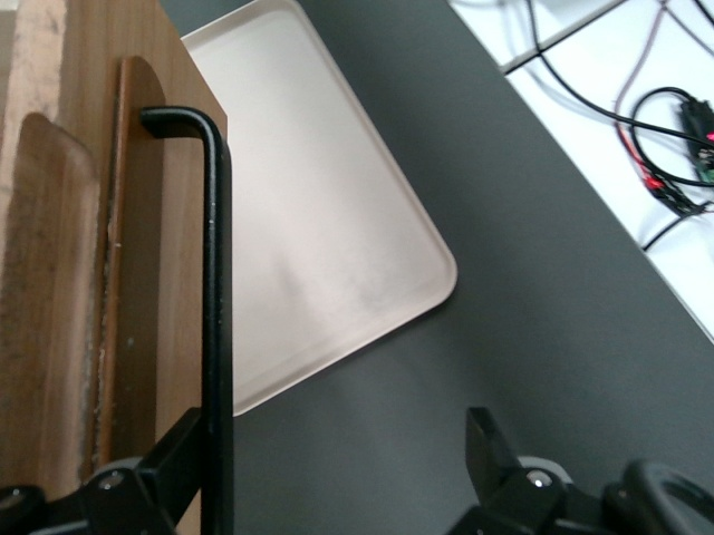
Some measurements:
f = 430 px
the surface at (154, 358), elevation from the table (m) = 0.247
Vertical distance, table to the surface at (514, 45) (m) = 0.000
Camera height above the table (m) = 0.409
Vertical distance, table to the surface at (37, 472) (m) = 0.291
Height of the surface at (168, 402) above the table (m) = 0.238
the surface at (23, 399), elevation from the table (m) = 0.296
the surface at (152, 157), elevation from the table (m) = 0.252
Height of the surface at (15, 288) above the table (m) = 0.300
